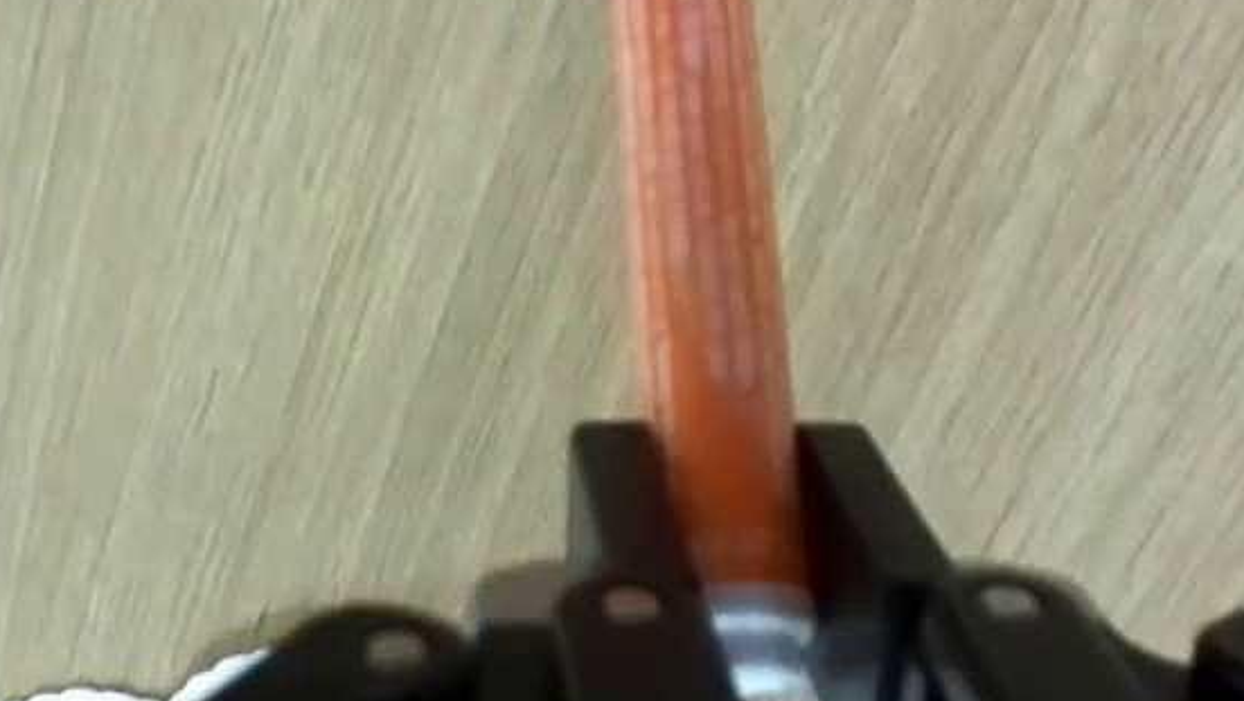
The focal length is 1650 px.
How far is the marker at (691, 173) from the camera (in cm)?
16.6
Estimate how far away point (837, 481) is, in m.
0.151
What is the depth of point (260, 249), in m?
0.302
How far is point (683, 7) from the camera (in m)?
0.172
